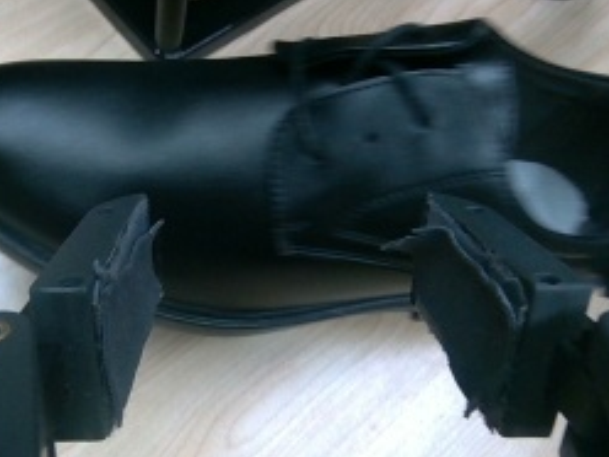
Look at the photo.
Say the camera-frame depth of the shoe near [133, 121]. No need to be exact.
around 163 mm
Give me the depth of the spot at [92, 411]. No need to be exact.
around 77 mm
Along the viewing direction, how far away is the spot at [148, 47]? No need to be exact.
around 300 mm
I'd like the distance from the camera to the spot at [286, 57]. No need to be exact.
around 175 mm
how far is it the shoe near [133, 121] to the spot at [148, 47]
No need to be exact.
around 157 mm
